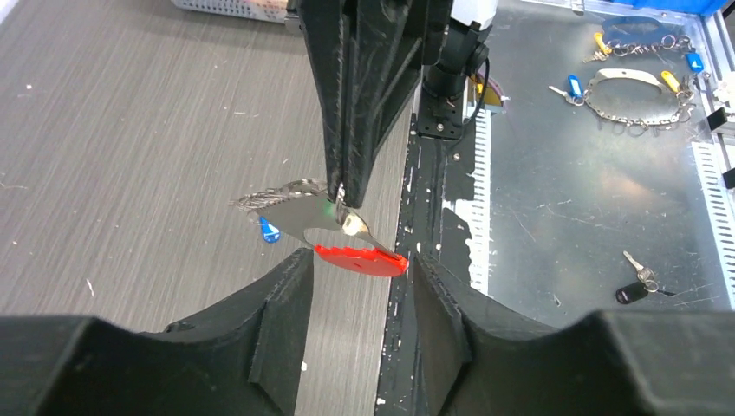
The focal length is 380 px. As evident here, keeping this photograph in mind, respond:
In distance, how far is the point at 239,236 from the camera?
1.646 feet

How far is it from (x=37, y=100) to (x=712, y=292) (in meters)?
1.020

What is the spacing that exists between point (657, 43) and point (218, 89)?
80.1 centimetres

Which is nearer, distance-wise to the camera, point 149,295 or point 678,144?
point 149,295

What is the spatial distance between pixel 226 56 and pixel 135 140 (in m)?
0.202

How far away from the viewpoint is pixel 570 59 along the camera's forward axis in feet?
2.192

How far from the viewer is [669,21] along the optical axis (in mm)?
727

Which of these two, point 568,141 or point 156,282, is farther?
point 568,141

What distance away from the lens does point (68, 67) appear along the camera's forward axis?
23.38 inches

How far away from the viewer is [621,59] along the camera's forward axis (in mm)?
675

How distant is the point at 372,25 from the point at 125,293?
48.3cm

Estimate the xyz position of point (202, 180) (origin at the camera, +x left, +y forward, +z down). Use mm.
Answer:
(234, 531, -42)

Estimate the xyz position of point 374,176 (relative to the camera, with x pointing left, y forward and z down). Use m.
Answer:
(-0.010, 0.549, -0.050)

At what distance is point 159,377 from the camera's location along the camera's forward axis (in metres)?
0.044

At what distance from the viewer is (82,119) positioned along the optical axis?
1.831 ft

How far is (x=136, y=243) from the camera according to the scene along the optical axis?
48.9cm

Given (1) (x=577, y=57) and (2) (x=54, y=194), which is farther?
(1) (x=577, y=57)
